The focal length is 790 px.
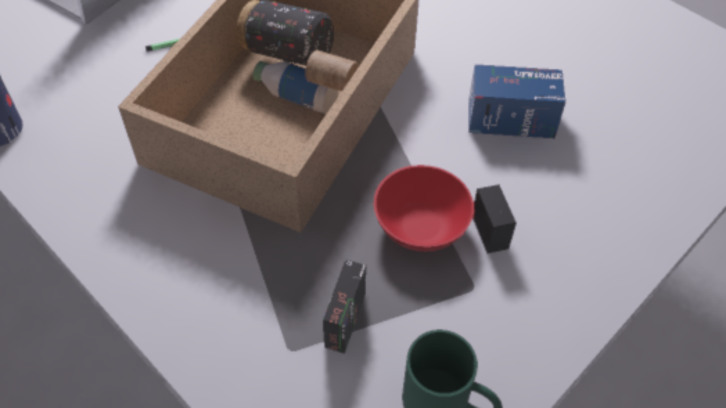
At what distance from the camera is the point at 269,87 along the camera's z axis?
1.14 meters

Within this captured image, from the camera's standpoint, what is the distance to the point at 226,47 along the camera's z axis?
1.18 m

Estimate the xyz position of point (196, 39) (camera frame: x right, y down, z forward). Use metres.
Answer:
(-0.234, -0.231, 1.087)

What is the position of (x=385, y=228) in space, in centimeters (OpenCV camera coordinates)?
(2.8, 3.1, 97.9)

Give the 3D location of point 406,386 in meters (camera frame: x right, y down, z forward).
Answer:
(0.046, 0.194, 0.852)

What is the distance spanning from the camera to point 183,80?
3.607 ft

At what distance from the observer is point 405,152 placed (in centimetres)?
111.5

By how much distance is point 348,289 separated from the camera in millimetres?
905

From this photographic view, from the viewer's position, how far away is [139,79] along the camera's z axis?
3.913 feet

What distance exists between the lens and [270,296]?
979mm

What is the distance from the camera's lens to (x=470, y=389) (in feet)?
2.72

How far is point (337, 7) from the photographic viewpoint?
121.5 cm

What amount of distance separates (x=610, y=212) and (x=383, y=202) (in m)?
0.31

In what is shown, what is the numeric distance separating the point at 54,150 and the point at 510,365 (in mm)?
688
